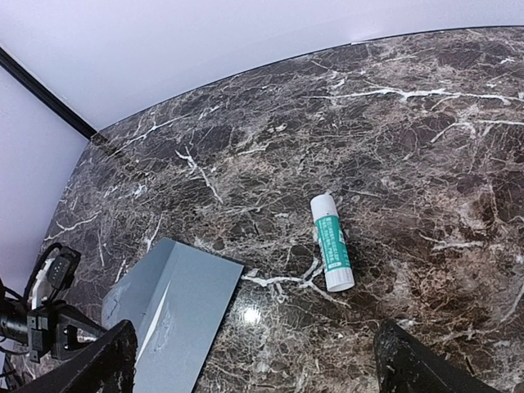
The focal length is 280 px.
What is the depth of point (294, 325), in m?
0.233
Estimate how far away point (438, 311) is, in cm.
18.0
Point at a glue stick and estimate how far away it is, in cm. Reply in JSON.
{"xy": [337, 272], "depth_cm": 21.8}
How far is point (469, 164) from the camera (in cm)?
22.1
